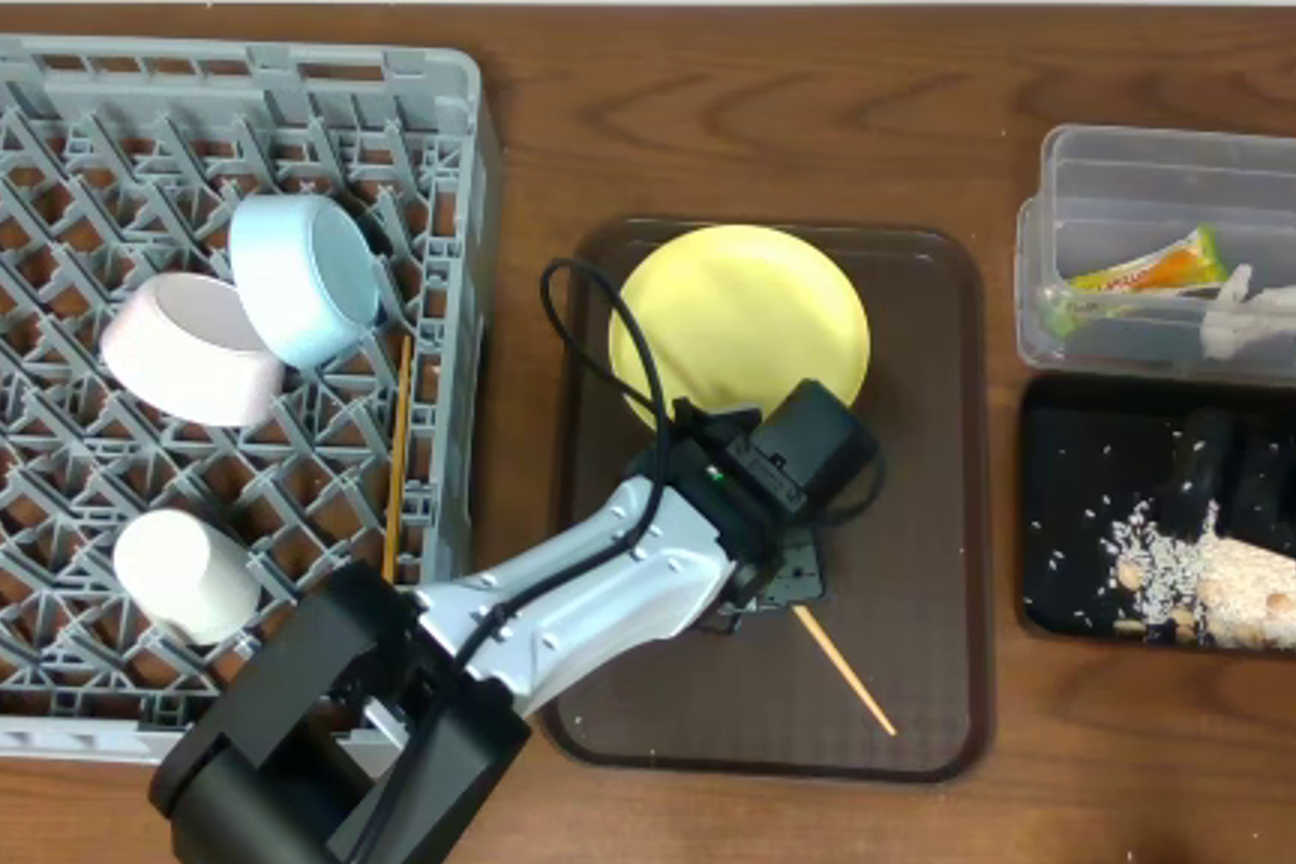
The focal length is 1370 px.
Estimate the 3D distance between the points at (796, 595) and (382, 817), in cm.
39.5
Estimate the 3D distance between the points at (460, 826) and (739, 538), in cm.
20.1
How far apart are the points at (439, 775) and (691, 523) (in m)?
0.20
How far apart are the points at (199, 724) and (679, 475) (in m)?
0.25
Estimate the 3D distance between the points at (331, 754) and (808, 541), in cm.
38.2
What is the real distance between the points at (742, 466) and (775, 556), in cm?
6.7
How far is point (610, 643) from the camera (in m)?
0.56
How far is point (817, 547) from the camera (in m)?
0.81
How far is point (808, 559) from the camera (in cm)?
80.8
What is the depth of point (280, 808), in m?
0.48
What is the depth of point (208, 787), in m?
0.48
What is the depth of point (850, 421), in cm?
69.0
